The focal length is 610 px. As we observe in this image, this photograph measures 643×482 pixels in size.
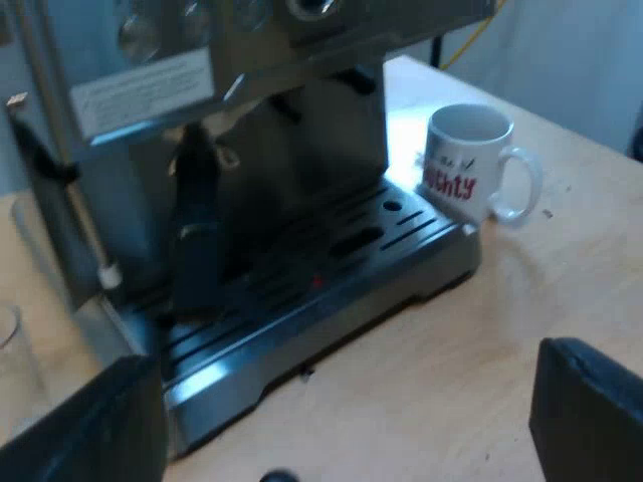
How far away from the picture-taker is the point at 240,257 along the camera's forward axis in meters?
0.498

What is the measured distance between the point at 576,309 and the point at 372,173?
0.724ft

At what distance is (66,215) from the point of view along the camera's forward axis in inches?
16.61

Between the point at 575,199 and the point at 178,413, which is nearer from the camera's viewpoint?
the point at 178,413

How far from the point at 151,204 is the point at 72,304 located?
102 millimetres

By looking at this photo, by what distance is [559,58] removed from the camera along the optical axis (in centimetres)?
143.6

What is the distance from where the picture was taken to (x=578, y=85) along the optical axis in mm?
1438

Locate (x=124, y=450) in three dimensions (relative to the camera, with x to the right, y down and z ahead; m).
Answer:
(-0.033, 0.031, 0.098)

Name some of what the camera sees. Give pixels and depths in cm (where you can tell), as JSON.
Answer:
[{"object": "espresso machine", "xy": [231, 151]}, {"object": "clear measuring glass", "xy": [12, 346]}, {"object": "white mug", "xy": [470, 161], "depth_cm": 56.6}]

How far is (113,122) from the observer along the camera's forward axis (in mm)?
291

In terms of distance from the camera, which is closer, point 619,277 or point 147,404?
point 147,404

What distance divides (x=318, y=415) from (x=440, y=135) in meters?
0.284

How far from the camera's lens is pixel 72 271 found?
0.451 m

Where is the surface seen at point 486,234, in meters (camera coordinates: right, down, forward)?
(0.156, -0.022, 0.606)

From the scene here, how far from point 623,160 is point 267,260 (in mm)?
458

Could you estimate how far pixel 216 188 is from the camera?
0.331 m

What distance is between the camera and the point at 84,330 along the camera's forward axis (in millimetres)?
453

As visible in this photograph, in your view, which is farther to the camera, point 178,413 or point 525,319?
point 525,319
